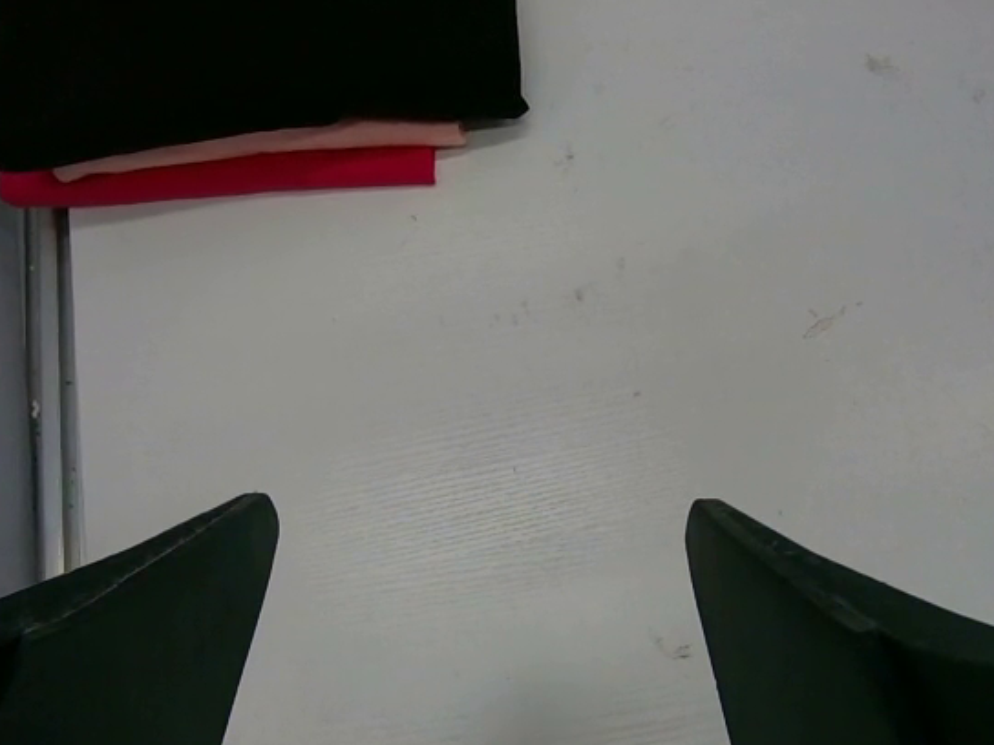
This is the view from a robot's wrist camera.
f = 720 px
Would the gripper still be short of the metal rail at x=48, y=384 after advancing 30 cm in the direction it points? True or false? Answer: false
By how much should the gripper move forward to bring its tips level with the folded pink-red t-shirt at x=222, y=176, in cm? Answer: 28 cm.
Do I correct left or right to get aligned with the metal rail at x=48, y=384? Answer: From what I can see, left.
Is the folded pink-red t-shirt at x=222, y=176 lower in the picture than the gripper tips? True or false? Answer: False.
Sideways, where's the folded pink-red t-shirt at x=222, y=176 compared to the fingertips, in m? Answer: 0.15 m left to line up with the folded pink-red t-shirt at x=222, y=176.
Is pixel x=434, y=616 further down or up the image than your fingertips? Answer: Pixel x=434, y=616 is further down in the image.
